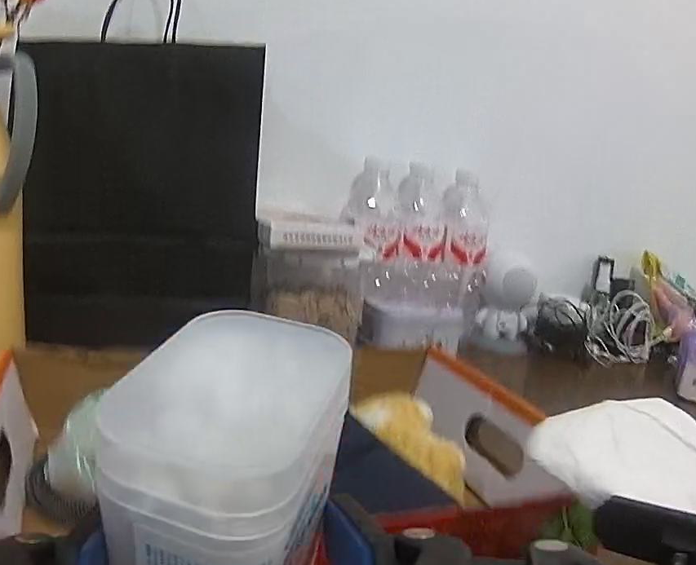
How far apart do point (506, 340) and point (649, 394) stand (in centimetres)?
21.2

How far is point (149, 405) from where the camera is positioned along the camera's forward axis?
11.4 cm

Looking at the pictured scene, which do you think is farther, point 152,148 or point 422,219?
point 422,219

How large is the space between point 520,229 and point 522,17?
0.307 meters

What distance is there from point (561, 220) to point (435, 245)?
9.92 inches

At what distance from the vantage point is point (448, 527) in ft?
0.801

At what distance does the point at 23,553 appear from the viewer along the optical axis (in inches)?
3.21

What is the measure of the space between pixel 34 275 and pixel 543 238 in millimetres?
681

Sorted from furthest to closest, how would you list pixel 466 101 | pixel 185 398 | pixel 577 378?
pixel 466 101 > pixel 577 378 > pixel 185 398

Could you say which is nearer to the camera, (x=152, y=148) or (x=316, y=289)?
(x=152, y=148)

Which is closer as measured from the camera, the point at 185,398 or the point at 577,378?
the point at 185,398

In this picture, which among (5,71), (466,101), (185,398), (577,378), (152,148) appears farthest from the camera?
(466,101)

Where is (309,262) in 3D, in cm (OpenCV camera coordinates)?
(-3.8, -2.0, 60.9)

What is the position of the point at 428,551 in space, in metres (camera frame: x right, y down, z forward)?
(0.015, 0.046, 0.098)

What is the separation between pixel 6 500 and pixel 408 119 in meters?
0.645

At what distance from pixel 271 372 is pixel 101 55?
521 mm

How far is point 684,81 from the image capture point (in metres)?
0.925

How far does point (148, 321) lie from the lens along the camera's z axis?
0.585 metres

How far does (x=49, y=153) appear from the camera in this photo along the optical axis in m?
0.532

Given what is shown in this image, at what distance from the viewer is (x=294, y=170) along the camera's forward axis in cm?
72.7

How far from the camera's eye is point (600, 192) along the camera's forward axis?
2.927 feet

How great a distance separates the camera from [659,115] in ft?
2.998

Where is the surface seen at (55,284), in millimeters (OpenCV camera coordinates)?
(-286, -2, 550)
